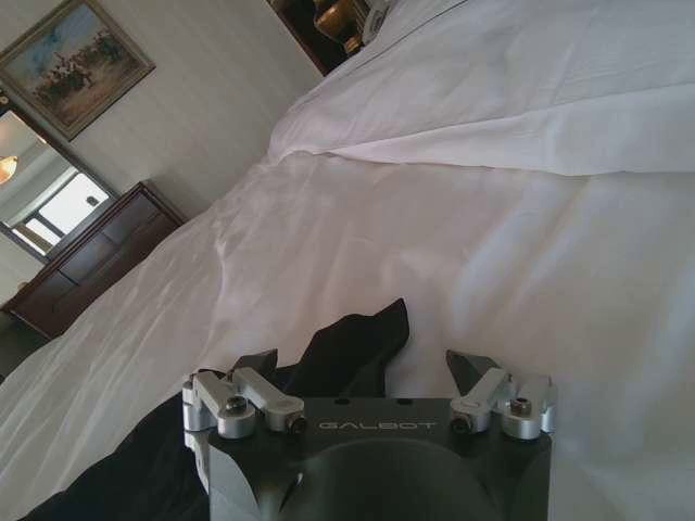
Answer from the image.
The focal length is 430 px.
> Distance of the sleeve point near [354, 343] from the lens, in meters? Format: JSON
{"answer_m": 0.222}
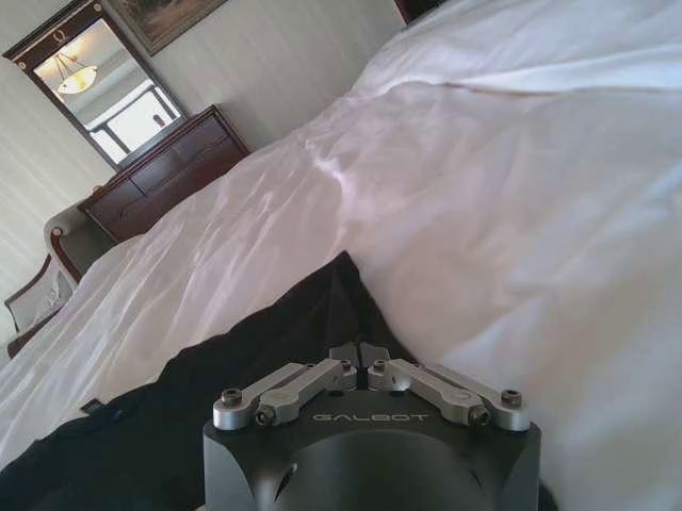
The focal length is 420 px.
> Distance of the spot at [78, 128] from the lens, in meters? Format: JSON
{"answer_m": 2.916}
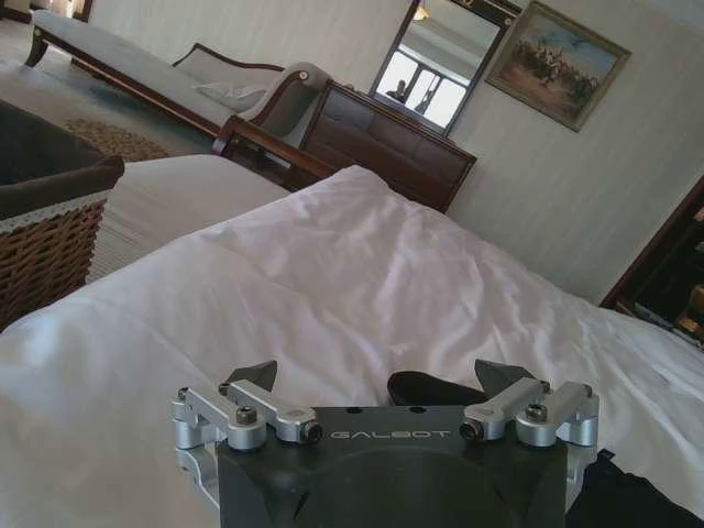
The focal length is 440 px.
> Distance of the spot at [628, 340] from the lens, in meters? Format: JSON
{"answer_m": 1.338}
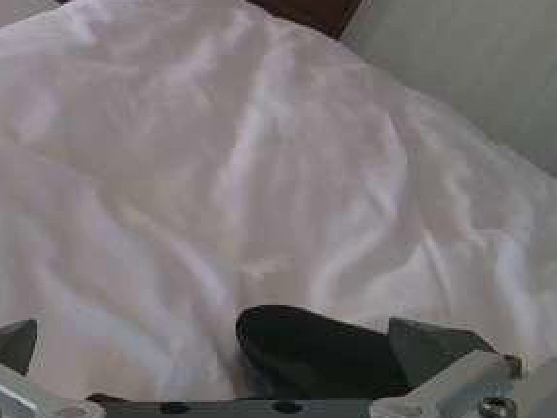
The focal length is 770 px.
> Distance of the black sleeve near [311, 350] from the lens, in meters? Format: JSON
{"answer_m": 0.464}
